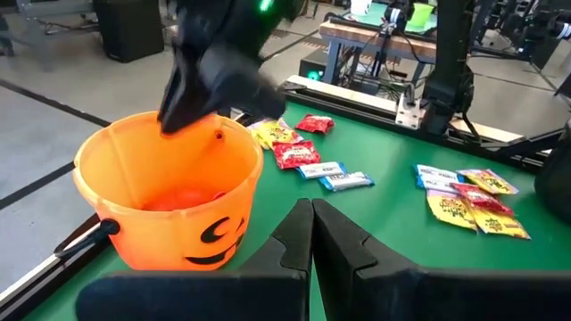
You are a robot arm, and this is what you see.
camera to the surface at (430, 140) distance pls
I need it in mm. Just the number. 634
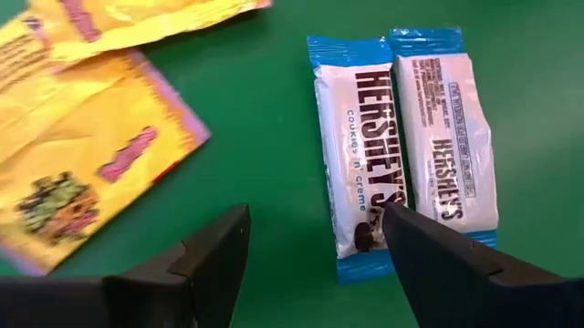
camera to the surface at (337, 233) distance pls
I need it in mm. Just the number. 111
